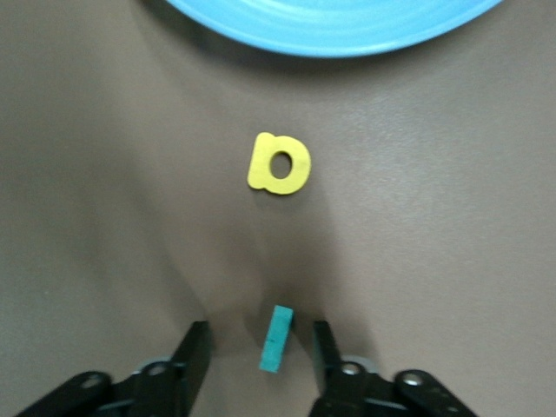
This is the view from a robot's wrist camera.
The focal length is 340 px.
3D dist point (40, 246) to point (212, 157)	9.4 centimeters.
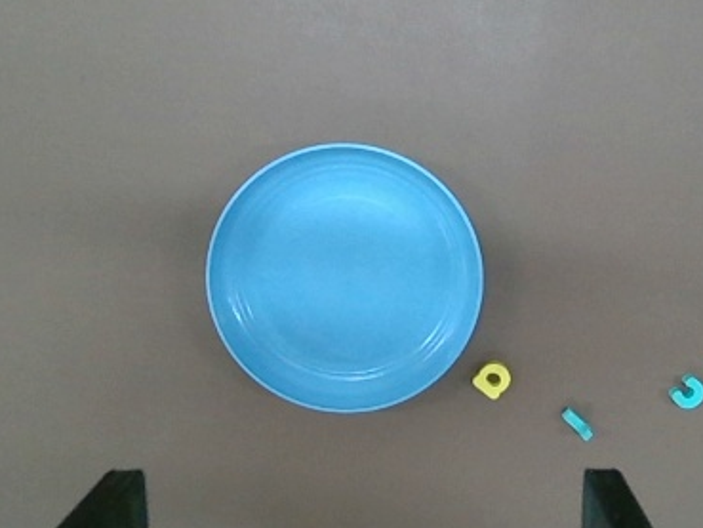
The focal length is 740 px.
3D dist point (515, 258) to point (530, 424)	13.2 centimeters.
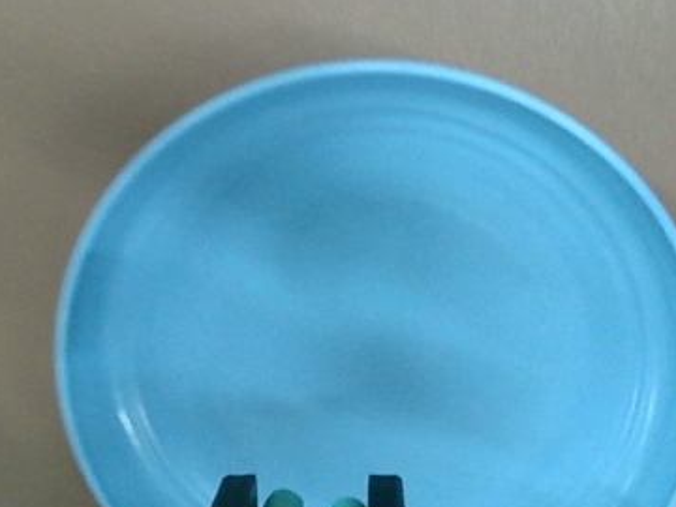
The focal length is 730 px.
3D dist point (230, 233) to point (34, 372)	9.3 centimeters.
